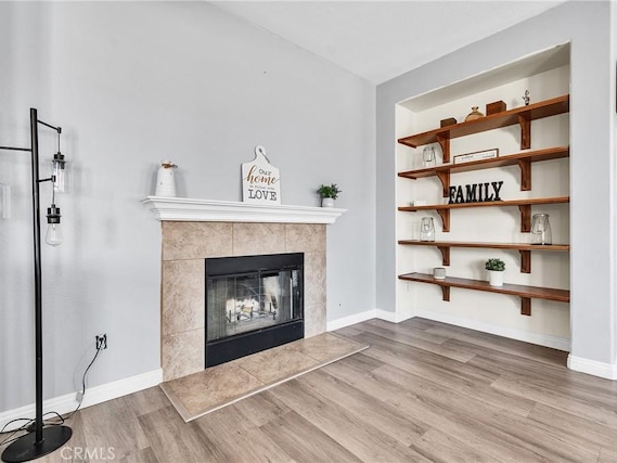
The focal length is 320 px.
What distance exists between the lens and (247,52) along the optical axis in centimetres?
257

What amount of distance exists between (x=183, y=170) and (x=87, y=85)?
0.70m

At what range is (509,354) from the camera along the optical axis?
2.52 m

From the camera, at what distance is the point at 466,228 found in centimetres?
325

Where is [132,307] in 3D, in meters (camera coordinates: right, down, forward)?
(-1.10, 0.48, 2.01)

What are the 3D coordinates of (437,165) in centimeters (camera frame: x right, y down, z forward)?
(136, -70, 330)

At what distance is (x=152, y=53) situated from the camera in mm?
2095

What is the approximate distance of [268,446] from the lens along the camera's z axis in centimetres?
149

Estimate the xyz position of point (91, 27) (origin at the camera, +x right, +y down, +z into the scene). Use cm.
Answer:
(-127, -119, 187)

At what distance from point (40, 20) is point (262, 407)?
8.02ft

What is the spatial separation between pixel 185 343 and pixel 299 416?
3.15 feet

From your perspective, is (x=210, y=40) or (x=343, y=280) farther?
(x=343, y=280)

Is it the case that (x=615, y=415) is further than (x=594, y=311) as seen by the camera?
No

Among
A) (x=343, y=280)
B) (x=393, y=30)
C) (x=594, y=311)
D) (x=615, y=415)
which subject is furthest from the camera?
(x=343, y=280)

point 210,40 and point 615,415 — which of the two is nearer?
point 615,415

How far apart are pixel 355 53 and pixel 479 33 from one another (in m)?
1.07

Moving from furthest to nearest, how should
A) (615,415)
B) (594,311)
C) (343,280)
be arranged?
(343,280) → (594,311) → (615,415)

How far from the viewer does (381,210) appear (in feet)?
11.7

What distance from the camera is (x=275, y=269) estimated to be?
8.98 ft

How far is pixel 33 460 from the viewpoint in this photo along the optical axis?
4.69 ft

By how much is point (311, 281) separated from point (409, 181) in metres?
1.68

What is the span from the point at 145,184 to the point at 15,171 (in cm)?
61

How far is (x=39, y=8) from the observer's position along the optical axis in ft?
5.67
